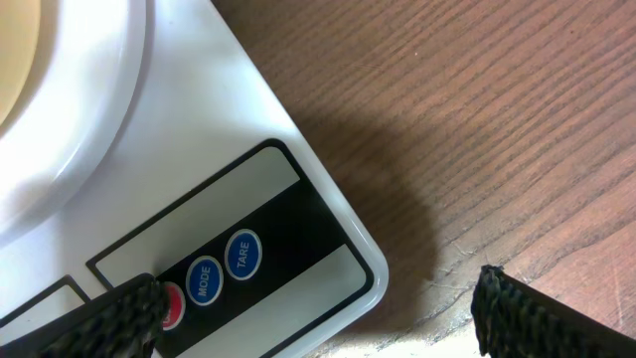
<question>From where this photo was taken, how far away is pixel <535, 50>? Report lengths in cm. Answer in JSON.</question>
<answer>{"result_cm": 11.7}</answer>
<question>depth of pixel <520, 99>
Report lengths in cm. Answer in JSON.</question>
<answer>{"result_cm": 11.6}</answer>
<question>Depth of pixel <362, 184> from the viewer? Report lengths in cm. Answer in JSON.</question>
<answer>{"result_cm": 11.5}</answer>
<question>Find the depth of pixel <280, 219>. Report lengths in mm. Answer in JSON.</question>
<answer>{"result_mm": 95}</answer>
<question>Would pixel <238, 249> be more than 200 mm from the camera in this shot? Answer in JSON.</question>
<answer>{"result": false}</answer>
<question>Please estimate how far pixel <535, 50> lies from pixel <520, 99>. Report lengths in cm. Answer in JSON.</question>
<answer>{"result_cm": 1.9}</answer>
